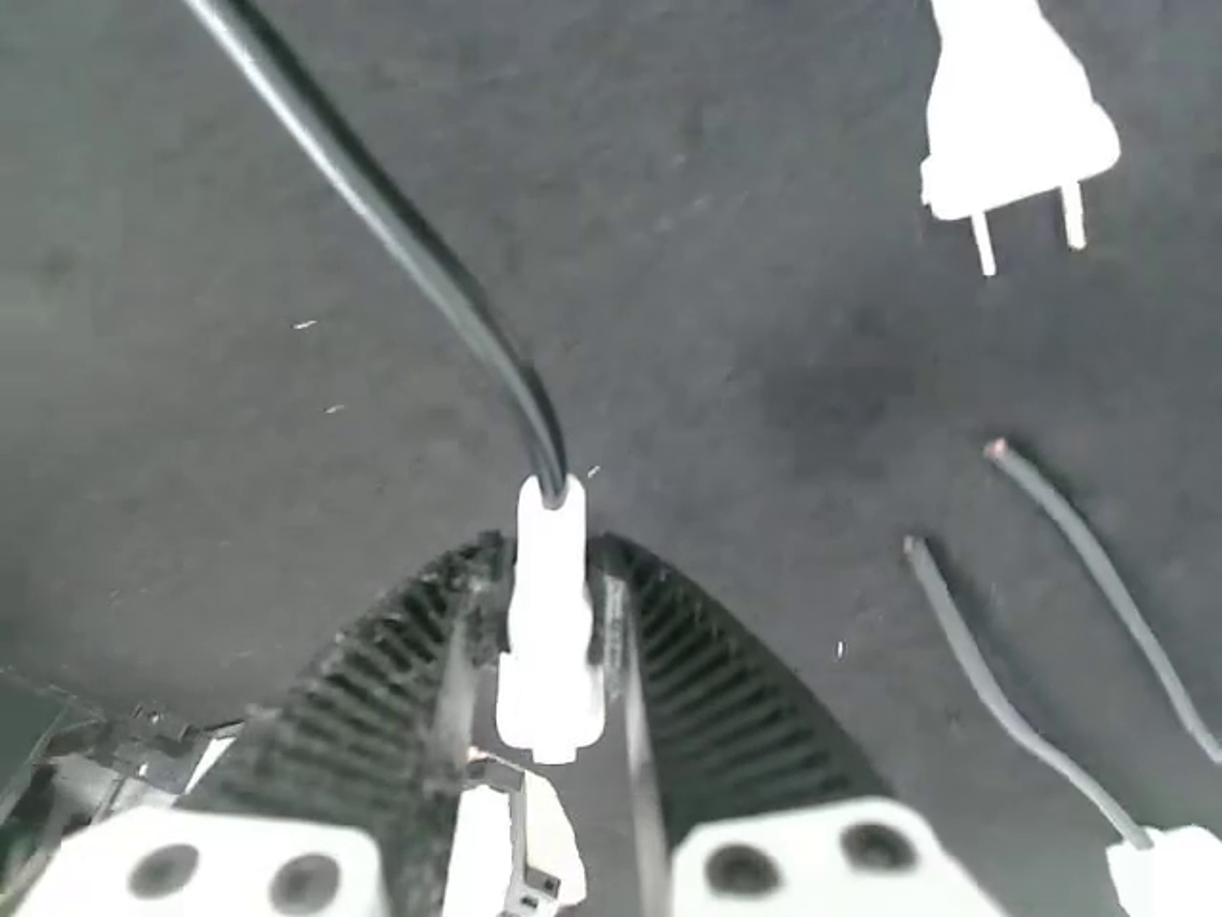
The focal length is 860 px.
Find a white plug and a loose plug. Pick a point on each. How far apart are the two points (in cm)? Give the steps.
White plug: pixel (545, 652), depth ≈ 12.2 cm
Loose plug: pixel (1012, 115), depth ≈ 11.9 cm
Difference in the image plane ≈ 9.8 cm
Depth difference = 12.2 - 11.9 = 0.3 cm
Distance = sqrt(difference in the image plane^2 + depth difference^2) = sqrt(9.8^2 + 0.3^2) = 9.8 cm
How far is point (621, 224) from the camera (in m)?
0.146
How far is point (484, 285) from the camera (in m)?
0.157
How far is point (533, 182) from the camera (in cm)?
14.4
